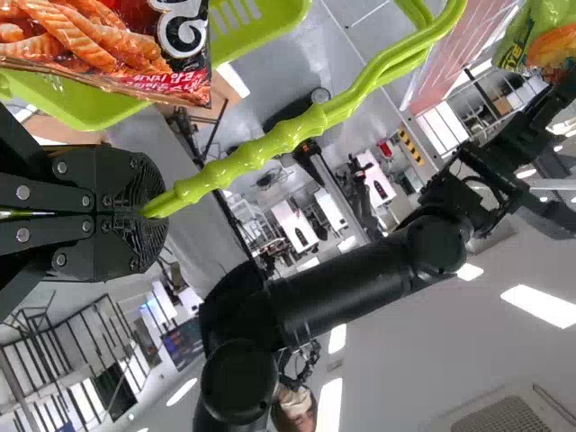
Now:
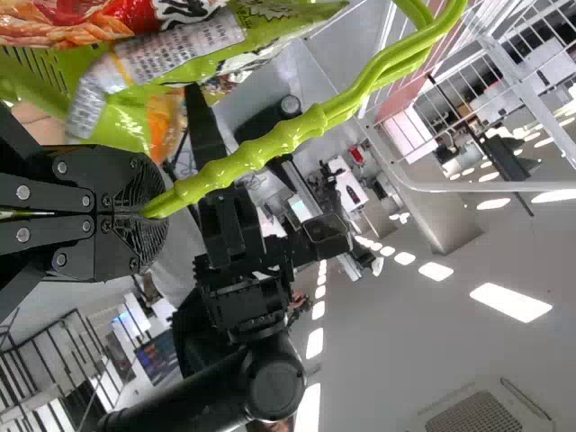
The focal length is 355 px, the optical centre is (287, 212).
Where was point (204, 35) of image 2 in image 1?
moved
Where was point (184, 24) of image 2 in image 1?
moved
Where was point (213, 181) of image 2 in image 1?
moved
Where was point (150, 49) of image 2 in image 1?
moved
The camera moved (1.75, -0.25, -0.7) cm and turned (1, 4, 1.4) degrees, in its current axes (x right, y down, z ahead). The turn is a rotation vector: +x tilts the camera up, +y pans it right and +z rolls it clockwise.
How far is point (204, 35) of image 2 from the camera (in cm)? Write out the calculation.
In image 1: it moved, so can't triangulate
Depth by eye ≈ 22.2 cm
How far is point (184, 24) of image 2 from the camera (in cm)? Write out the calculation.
In image 1: it moved, so can't triangulate
Depth by eye ≈ 22.2 cm
